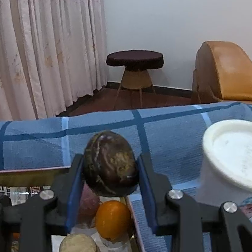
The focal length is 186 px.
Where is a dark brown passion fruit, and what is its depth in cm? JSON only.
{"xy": [111, 163], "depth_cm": 10.2}
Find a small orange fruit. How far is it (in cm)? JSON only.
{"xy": [112, 219], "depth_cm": 15.2}
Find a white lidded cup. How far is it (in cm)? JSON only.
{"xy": [246, 166], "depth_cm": 11.5}
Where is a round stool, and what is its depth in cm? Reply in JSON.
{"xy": [135, 65], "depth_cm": 183.4}
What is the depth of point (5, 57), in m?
1.14
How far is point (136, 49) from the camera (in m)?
2.31
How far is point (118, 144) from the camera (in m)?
0.11
